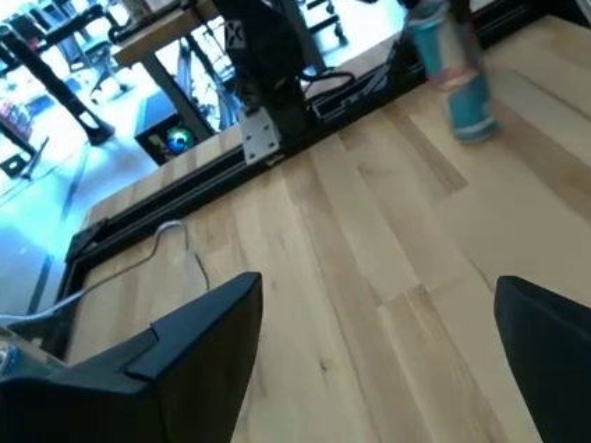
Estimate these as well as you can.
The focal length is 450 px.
Checking: how far is pixel (x=418, y=244) from my camera right now? No need to be exact.
about 40 centimeters

Depth check: is pixel (x=381, y=316) in front of pixel (x=266, y=194) from the camera's point of view? (yes/no)
yes

Estimate the camera's range to pixel (x=360, y=28). No need to be exact.
about 289 centimeters

Please compute the straight-line distance between pixel (x=418, y=244) and pixel (x=266, y=194). No need to be exact.
about 24 centimeters

Who's closer to the camera, pixel (x=368, y=126) or pixel (x=403, y=330)?
pixel (x=403, y=330)

What's the z-distance of pixel (x=98, y=309) from the camera? No need to be exact.
about 58 centimeters

How far off is pixel (x=98, y=309) from pixel (x=368, y=126)? No need to be exact.
about 41 centimeters

